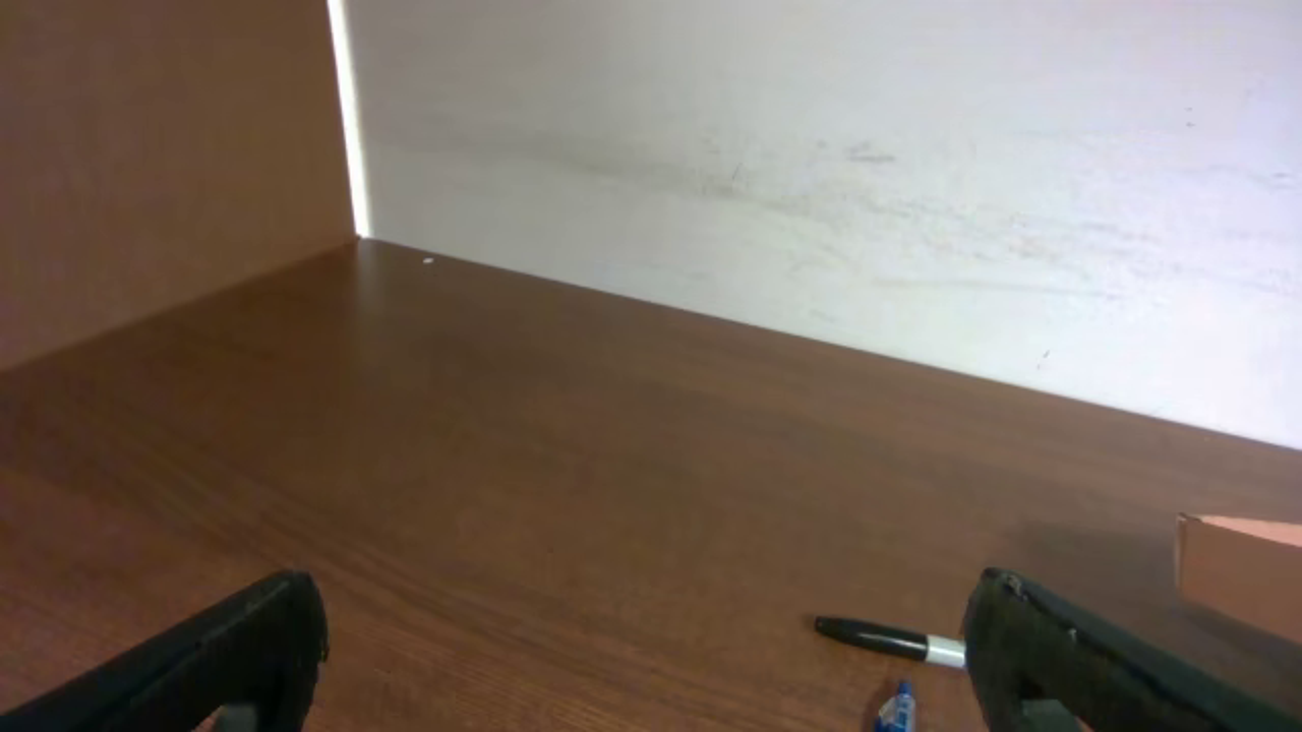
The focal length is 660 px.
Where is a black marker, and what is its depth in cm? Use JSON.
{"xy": [890, 643], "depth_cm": 31.0}
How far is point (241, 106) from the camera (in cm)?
58.2
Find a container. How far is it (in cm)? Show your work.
Position in the image: (1241, 570)
Edge pixels: (1236, 618), (1244, 519)
Apparent size = sqrt((1244 - 1236)**2 + (618 - 519)**2) = 99 px
Actual size ~ 4.4 cm
Distance = focal length * actual size / apparent size = 660 * 4.4 / 99 = 29.3 cm
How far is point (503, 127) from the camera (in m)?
0.639
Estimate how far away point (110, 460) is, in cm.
38.2
